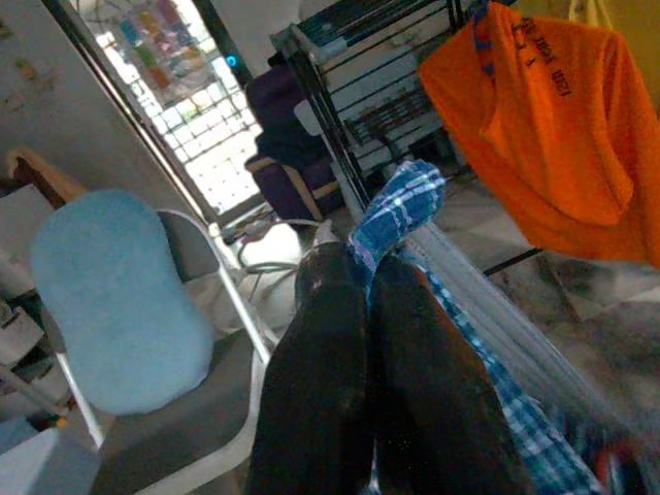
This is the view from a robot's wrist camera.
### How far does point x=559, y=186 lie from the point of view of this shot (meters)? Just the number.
0.70

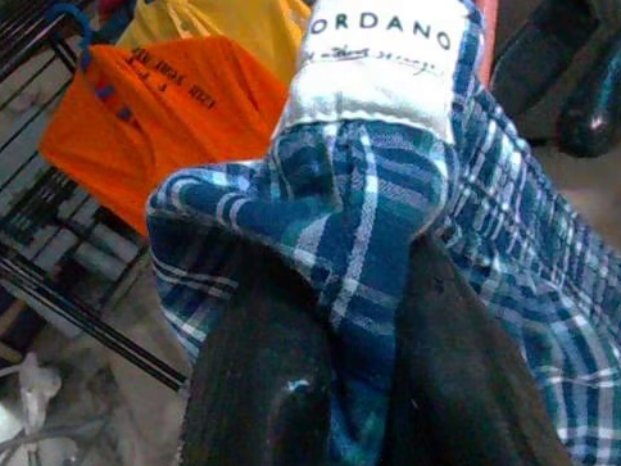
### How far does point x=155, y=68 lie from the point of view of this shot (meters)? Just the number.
0.76

